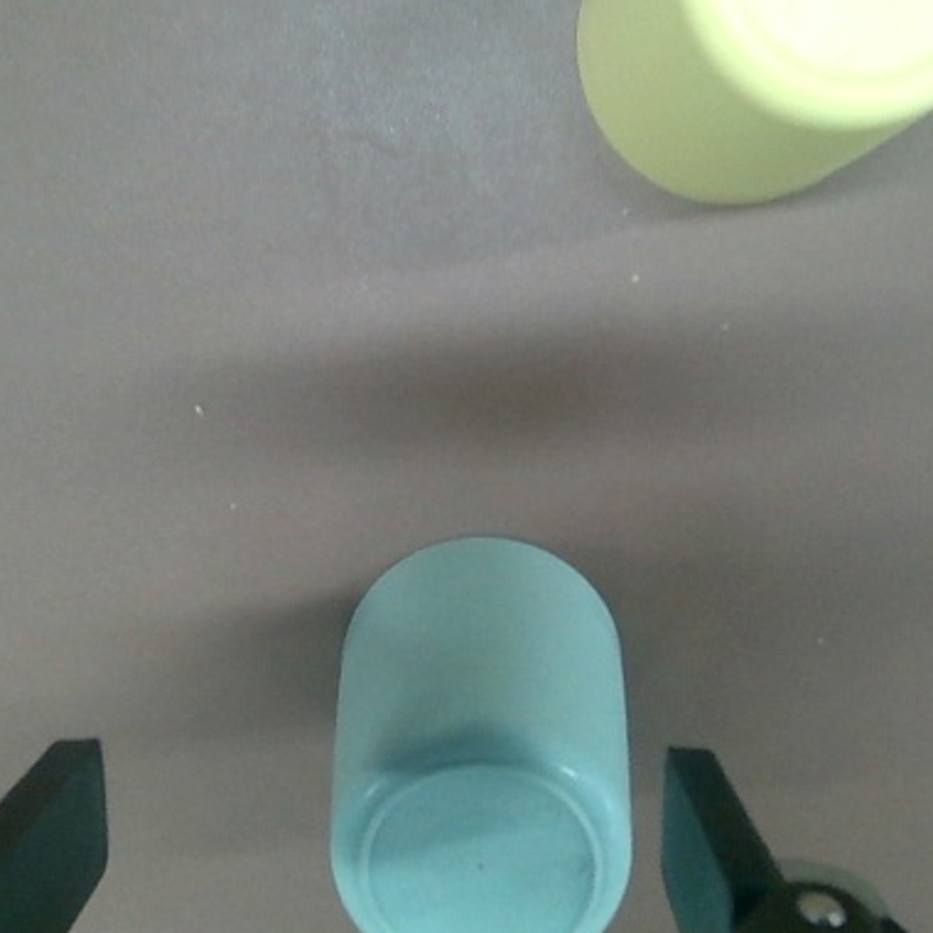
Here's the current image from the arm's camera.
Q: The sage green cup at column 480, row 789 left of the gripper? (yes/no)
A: no
